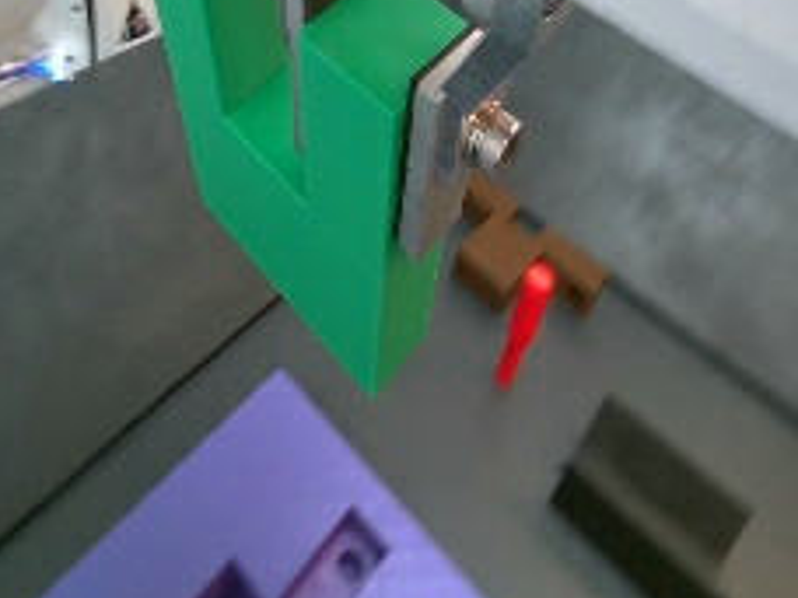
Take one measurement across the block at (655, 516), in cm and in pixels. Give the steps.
True span ≈ 9.5 cm
Edge pixels: (612, 562), (702, 469)
Span in the image = √((702 − 612)² + (562 − 469)²) = 129 px
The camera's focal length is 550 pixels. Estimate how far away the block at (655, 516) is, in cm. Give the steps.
Depth = focal length × true span / span in the image = 550 × 9.5 / 129 = 40.5 cm
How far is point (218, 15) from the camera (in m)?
0.160
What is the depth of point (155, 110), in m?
0.461
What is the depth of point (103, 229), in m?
0.434
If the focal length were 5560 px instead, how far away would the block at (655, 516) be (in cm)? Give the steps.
Depth = focal length × true span / span in the image = 5560 × 9.5 / 129 = 409.5 cm
